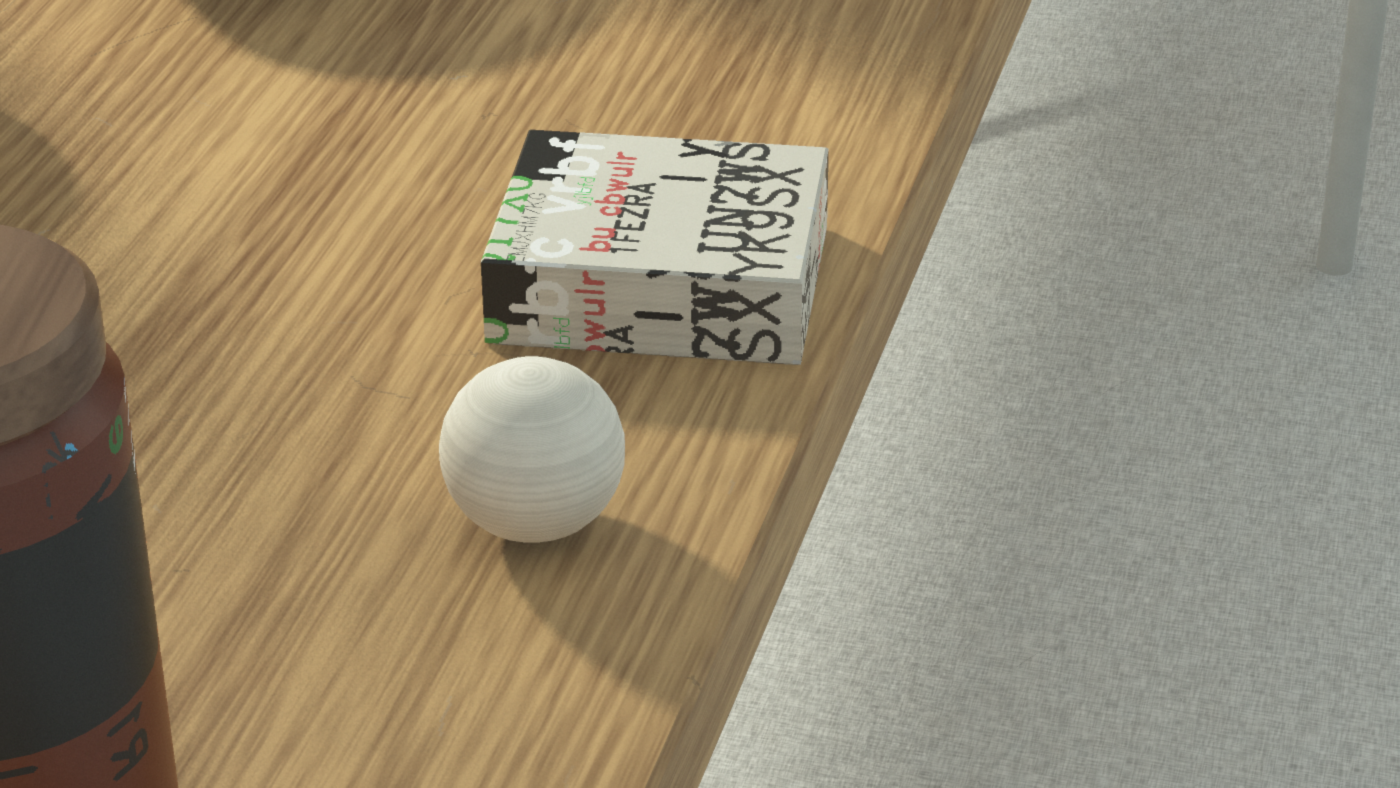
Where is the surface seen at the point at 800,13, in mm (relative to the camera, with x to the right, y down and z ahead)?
(31, -116, 938)

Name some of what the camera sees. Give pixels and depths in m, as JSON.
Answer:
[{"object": "box", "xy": [657, 247], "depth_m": 0.776}]

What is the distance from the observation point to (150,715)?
1.856 ft

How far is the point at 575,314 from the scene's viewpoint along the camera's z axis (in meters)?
0.78

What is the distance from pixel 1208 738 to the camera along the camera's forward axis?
1.94m

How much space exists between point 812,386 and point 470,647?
0.13m

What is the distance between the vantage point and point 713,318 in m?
0.77

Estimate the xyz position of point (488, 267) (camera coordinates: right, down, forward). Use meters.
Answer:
(-0.053, -0.032, 0.772)

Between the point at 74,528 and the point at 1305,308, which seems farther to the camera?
the point at 1305,308

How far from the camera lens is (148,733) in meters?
0.57

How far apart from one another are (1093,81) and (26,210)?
6.252 feet

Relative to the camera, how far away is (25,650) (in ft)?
1.75

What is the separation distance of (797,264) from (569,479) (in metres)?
0.11

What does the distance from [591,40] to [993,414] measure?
1346mm

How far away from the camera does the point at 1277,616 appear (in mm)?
2044

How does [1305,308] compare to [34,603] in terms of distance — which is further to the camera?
[1305,308]

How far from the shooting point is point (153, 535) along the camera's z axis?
0.72m

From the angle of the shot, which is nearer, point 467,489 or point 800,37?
point 467,489
